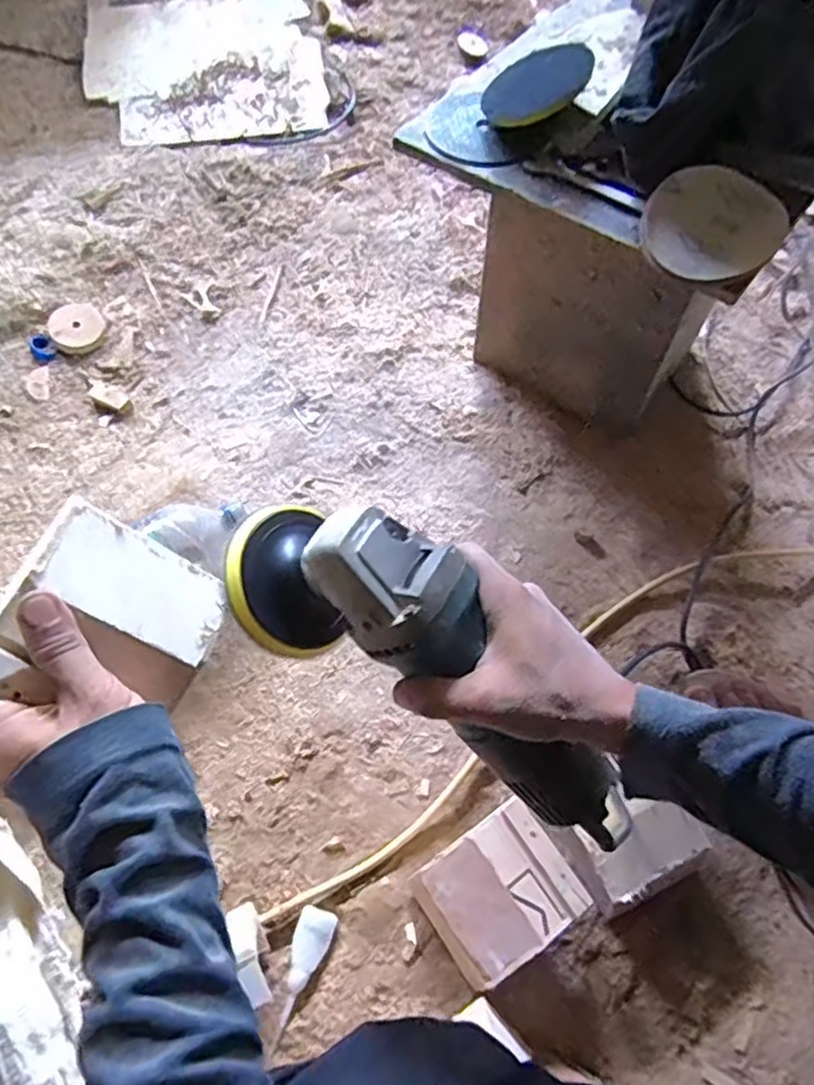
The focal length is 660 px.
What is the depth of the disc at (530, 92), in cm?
55.3
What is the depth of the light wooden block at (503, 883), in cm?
56.7
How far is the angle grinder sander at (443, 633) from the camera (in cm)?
38.8
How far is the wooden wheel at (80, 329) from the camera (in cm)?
87.9
